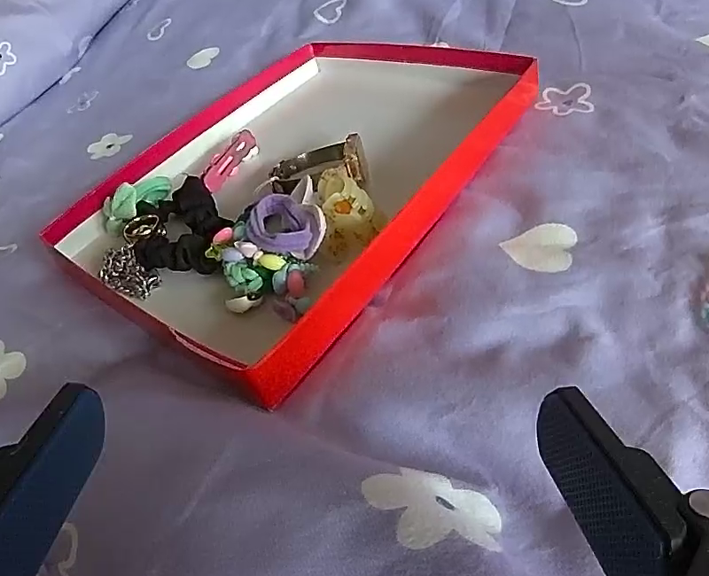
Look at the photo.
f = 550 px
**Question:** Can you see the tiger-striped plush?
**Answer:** nope

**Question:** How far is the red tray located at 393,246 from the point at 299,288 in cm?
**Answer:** 4.6 cm

